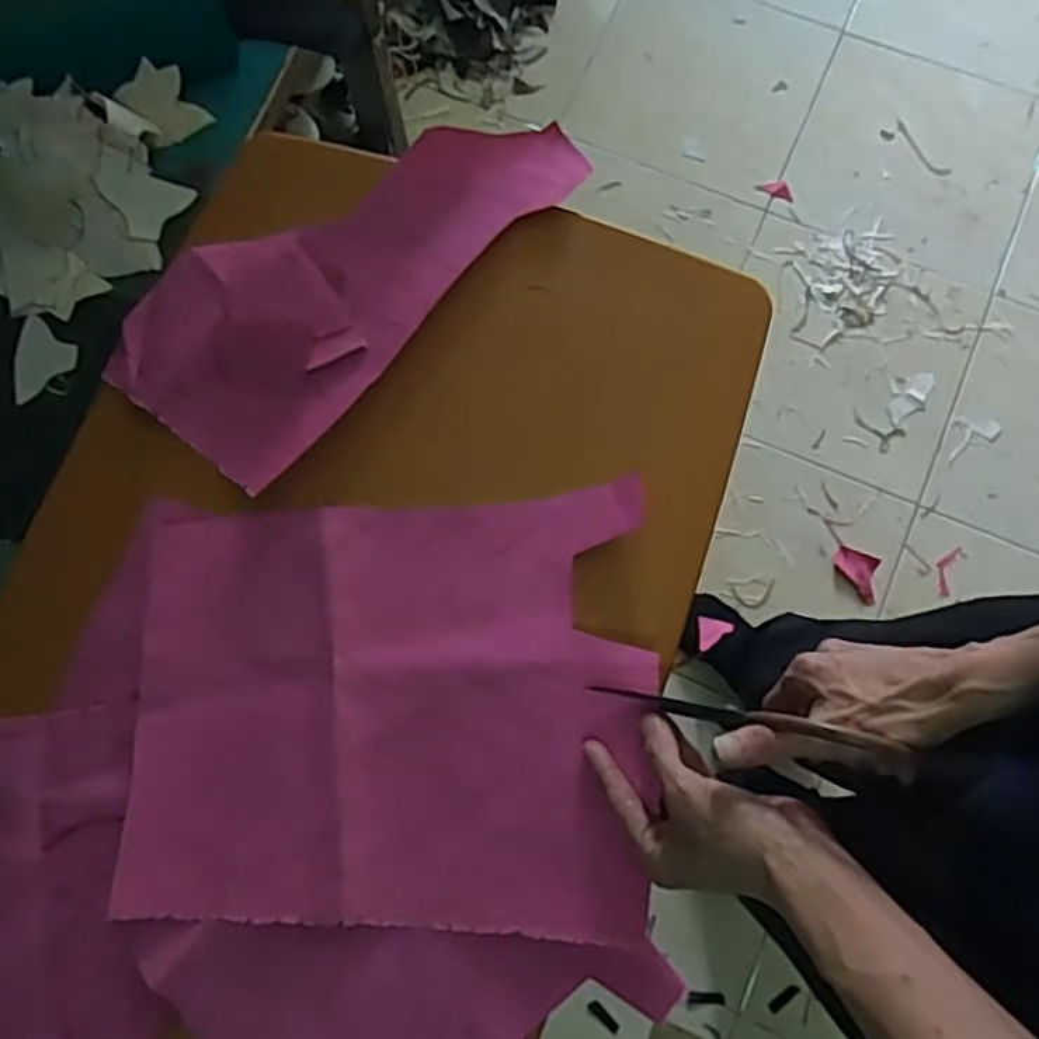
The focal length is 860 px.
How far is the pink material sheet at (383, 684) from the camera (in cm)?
58.8
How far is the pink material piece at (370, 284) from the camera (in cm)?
69.5
